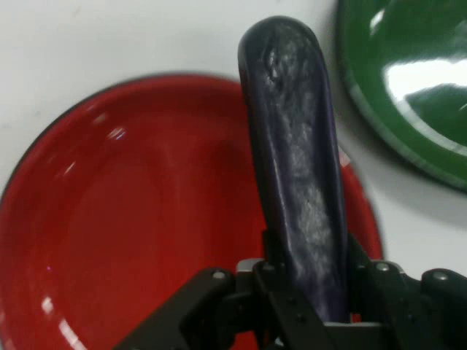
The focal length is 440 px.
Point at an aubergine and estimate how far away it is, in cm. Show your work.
Location: (295, 167)
Edge pixels: (256, 177), (339, 165)
Apparent size = sqrt((339 - 256)**2 + (177 - 165)**2) = 84 px
Real size ~ 3.2 cm
Depth = focal length * real size / apparent size = 440 * 3.2 / 84 = 16.8 cm
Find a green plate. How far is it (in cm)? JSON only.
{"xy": [408, 87], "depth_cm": 29.9}
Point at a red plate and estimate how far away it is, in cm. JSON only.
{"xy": [131, 219], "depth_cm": 30.6}
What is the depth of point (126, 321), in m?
0.296
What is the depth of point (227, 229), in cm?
29.9
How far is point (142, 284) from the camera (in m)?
0.299
